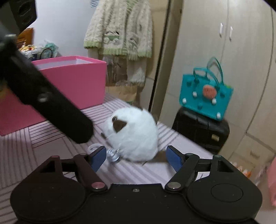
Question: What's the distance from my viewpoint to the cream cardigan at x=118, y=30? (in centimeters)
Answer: I'd estimate 79.1 cm.

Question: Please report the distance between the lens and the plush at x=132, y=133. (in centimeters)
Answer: It's about 16.5 cm away.

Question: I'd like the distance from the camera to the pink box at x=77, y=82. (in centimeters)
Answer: Roughly 24.8 cm from the viewpoint.

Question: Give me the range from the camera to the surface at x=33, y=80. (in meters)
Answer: Depth: 0.043 m.

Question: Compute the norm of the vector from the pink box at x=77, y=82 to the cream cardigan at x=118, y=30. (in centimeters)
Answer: Just about 80.1 cm.

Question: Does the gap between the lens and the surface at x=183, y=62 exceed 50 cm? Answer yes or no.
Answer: yes

